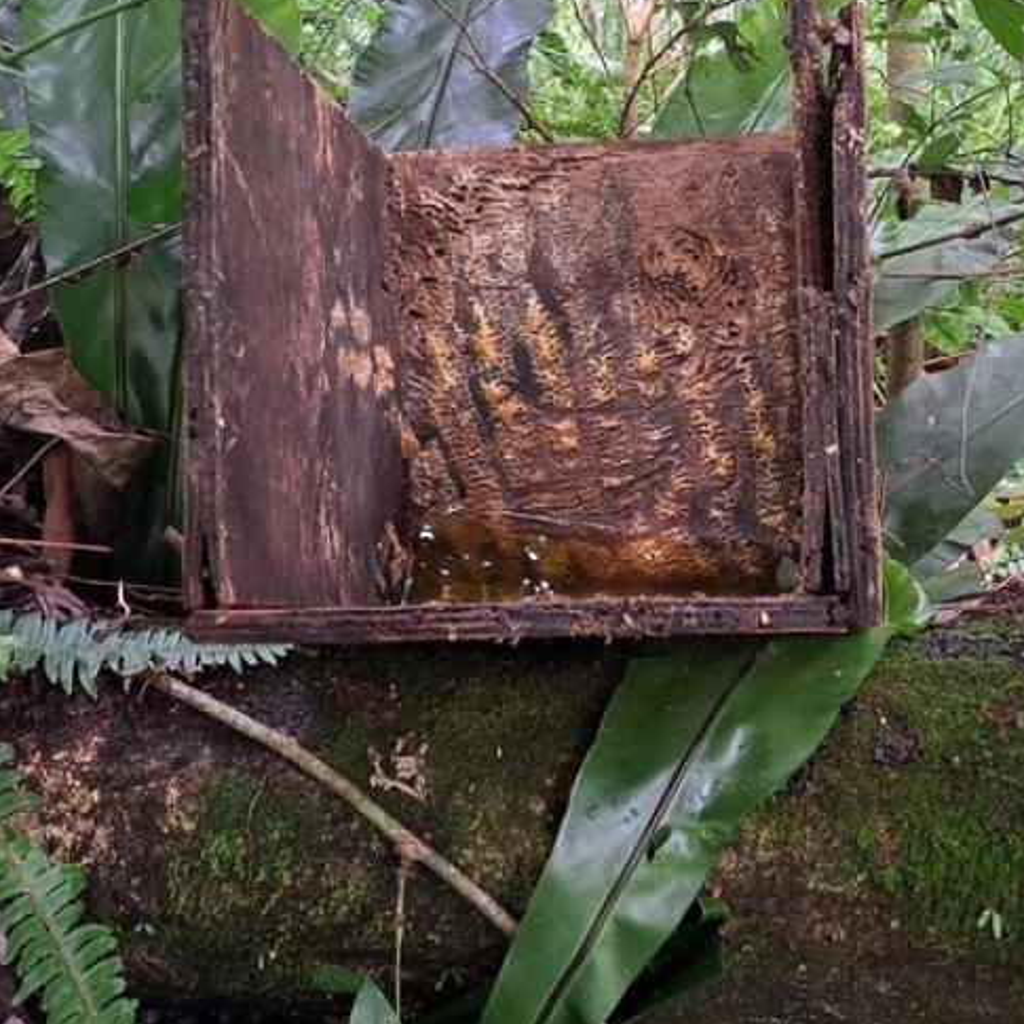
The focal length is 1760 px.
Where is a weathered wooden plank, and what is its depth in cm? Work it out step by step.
Pixel: (533, 619)
Endpoints: (188, 623), (854, 613)
Apparent size = √((854 − 188)² + (623 − 613)²) = 666 px
Physical size ≈ 29.1 cm
Depth = focal length × physical size / apparent size = 1760 × 29.1 / 666 = 76.9 cm
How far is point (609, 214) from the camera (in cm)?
115.2
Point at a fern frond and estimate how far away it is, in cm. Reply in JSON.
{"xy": [45, 640], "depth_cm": 81.5}
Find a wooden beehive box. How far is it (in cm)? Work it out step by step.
Pixel: (526, 368)
Endpoints: (191, 343), (866, 393)
Apparent size = √((866 − 191)² + (393 − 343)²) = 677 px
Physical size ≈ 41.7 cm
Depth = focal length × physical size / apparent size = 1760 × 41.7 / 677 = 108.4 cm
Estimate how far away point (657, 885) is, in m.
0.83
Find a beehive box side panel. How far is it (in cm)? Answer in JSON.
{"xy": [286, 332], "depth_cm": 90.8}
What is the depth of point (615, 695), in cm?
85.9
